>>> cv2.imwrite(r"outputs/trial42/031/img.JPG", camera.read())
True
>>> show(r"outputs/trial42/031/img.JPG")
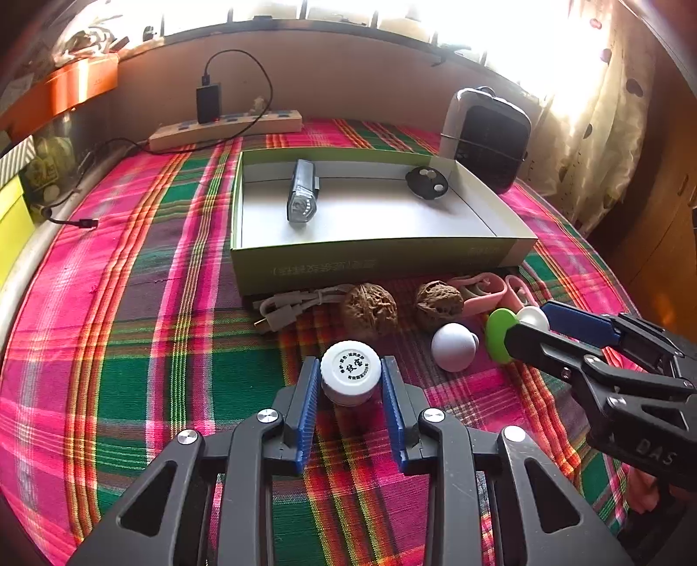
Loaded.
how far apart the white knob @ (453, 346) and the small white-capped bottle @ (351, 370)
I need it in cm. 5.4 cm
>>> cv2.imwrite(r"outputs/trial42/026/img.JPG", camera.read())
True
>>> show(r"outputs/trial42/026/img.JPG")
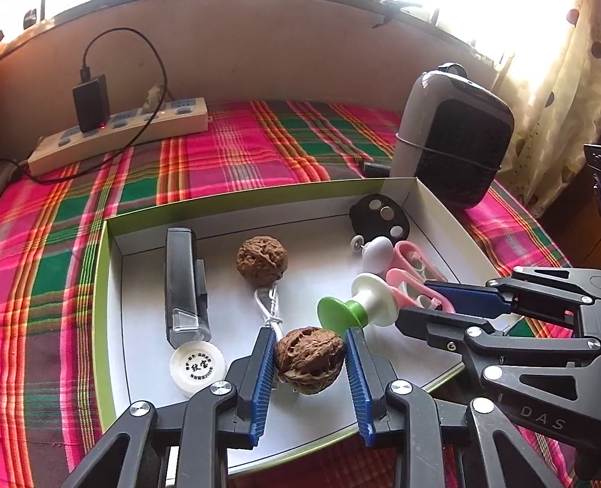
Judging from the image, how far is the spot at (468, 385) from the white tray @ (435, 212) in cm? 13.6 cm
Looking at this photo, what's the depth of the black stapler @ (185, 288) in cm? 12.4 cm
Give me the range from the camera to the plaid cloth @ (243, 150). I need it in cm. 28.0 cm
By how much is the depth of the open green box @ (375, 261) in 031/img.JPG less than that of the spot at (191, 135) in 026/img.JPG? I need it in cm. 13.9 cm
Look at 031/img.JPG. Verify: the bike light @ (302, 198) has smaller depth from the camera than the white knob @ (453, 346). No
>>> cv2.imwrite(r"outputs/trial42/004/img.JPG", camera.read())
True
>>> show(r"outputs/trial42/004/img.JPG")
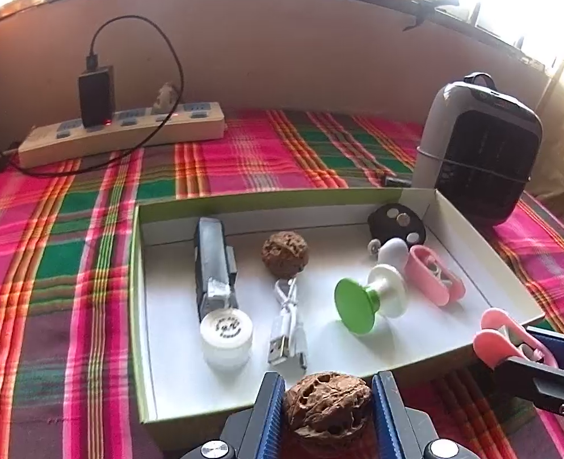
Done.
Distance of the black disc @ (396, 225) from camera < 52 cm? Yes
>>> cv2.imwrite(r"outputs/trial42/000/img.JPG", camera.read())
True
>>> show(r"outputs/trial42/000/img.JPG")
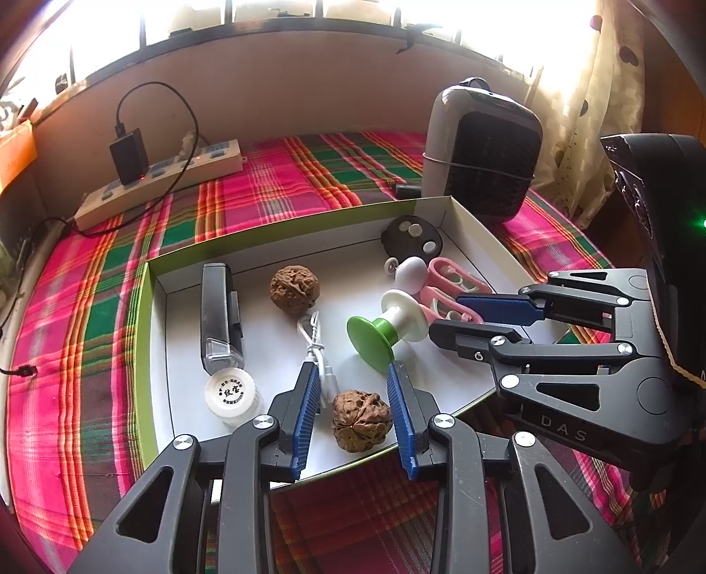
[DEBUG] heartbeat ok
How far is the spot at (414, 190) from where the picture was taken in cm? 26.6 cm
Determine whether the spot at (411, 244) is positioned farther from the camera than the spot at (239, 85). No
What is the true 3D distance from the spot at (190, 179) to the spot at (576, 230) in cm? 53.5 cm
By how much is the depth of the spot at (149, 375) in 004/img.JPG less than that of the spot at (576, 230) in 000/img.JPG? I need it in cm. 13.9 cm
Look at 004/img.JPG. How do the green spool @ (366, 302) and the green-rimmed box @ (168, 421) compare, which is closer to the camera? The green-rimmed box
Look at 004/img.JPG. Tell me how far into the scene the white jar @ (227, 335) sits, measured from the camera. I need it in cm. 16.2 cm
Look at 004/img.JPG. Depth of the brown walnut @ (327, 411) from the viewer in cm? 9.2 cm
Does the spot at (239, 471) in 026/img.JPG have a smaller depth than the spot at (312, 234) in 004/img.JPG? Yes
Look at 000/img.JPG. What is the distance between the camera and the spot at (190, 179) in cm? 26.5 cm
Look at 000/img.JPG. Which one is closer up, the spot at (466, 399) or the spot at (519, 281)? The spot at (466, 399)
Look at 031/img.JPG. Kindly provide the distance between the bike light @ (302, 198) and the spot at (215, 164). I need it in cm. 17.1 cm
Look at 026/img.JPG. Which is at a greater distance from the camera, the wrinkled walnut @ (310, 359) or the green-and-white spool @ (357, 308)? The green-and-white spool
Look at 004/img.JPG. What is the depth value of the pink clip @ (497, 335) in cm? 12.4 cm
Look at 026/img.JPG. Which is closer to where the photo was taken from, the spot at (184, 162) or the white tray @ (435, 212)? The white tray @ (435, 212)
